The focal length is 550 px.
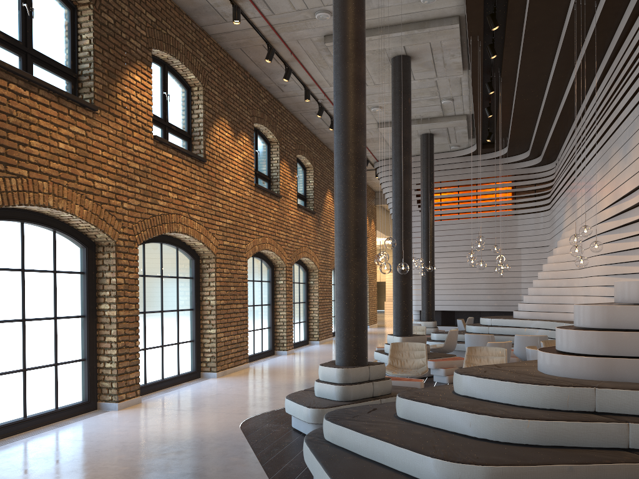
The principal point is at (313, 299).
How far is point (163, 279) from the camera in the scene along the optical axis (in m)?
9.02

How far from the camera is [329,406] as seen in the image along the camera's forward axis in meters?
5.77

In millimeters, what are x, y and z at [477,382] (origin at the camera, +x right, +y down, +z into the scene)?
(1220, 618, 4094)

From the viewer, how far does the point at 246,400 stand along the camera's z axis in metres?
7.88

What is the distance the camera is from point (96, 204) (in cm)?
692

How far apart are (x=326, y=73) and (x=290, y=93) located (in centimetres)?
136

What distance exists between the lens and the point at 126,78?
7.49m

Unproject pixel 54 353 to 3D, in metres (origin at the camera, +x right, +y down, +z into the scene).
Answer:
(-3.16, 0.66, 6.72)

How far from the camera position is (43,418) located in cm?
647

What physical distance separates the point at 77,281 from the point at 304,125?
9581 millimetres

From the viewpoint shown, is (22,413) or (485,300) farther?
(485,300)

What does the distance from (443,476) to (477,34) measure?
858 cm

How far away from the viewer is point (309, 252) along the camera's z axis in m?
15.5

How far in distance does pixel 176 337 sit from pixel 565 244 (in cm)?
855

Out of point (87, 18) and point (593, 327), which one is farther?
point (87, 18)

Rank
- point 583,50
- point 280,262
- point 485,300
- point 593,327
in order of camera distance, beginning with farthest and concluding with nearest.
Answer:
1. point 485,300
2. point 280,262
3. point 583,50
4. point 593,327

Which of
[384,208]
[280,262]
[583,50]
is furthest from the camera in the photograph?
[384,208]

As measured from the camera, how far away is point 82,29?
6899 mm

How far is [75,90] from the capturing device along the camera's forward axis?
6.92 metres

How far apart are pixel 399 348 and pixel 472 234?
34.7ft

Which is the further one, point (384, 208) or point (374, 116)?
point (384, 208)

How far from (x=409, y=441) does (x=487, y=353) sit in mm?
4484

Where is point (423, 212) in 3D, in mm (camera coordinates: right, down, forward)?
(3120, -2452, 15564)
